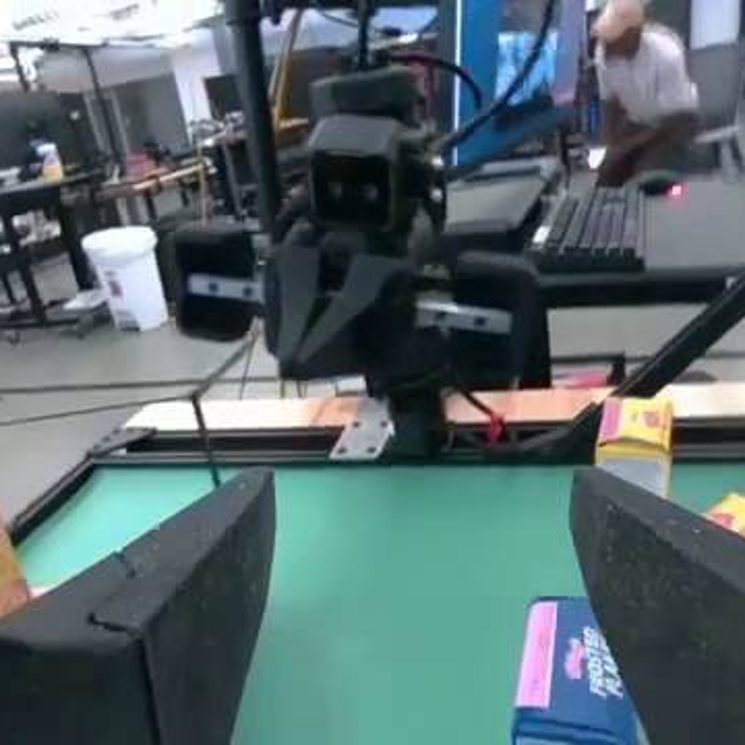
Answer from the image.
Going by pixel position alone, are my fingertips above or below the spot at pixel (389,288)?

below

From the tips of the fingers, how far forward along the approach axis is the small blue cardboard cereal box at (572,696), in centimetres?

9.5

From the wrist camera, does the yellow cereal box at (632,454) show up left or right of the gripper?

right

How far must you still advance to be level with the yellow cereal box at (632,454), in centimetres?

26.0

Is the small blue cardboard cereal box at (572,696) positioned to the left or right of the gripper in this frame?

right

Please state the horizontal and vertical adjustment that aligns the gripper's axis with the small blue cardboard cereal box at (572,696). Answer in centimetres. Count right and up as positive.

[6.6, -13.8]

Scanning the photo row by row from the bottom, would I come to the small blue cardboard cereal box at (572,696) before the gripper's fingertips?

yes

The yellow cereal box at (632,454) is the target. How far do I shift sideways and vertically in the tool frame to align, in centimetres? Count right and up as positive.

[14.7, -12.1]

